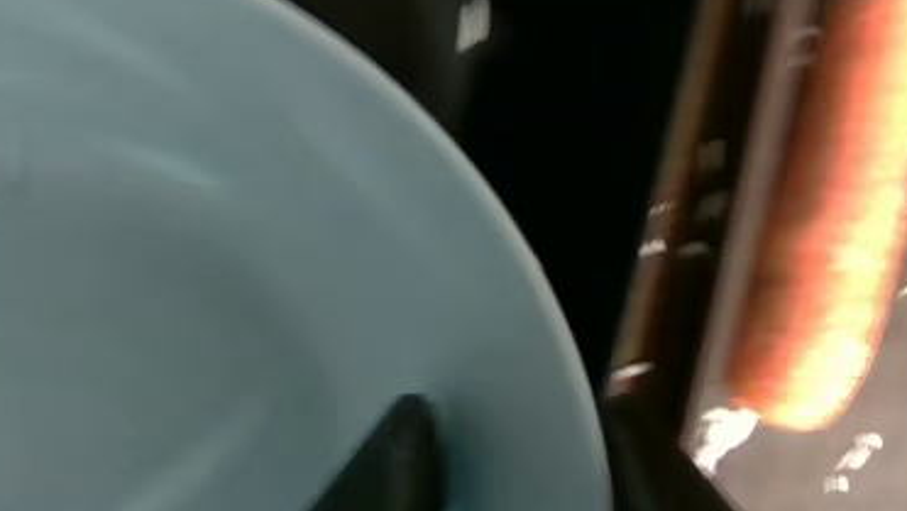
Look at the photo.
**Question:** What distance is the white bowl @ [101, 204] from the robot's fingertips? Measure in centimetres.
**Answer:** 5.8 centimetres

